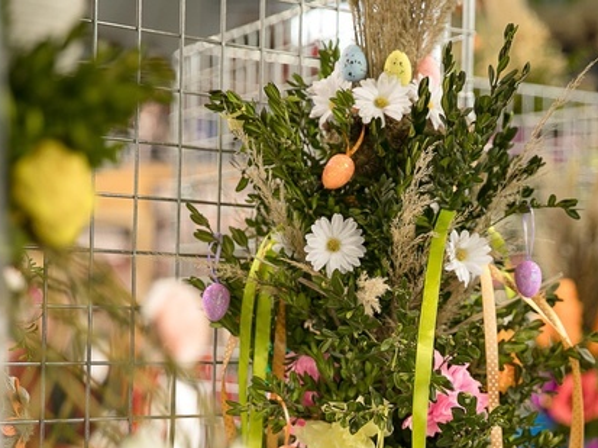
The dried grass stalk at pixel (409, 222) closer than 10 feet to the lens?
Yes.
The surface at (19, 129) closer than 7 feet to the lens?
Yes.
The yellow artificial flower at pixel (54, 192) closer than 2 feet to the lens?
No.
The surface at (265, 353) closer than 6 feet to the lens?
Yes.
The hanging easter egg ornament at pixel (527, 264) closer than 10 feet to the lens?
Yes.
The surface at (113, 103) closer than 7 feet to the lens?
Yes.
